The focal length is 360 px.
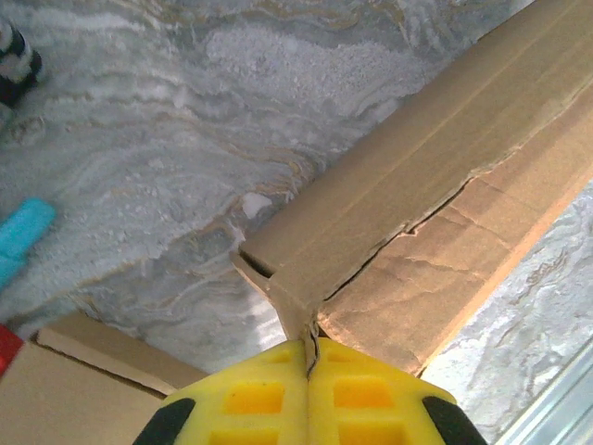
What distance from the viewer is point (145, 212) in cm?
25.9

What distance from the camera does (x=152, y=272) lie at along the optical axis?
25.9 cm

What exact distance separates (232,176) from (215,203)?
0.077 feet

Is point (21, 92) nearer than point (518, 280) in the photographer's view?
Yes

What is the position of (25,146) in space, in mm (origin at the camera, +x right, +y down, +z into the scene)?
(-186, -52, 243)

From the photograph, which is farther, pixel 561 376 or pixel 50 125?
pixel 561 376

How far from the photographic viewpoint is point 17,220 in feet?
0.721

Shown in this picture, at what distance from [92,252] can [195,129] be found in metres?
0.114

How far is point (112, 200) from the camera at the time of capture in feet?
0.834

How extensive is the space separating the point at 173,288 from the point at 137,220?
5.5 cm

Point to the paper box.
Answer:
[408, 213]

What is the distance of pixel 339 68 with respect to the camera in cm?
29.2

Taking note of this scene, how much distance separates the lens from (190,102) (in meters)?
0.267

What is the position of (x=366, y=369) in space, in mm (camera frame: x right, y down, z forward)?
(13, 29, 72)

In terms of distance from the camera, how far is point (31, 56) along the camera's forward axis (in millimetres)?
217

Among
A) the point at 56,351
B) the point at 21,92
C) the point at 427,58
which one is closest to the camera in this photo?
the point at 56,351

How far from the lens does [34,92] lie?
245 millimetres

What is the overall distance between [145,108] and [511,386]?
1.257 feet
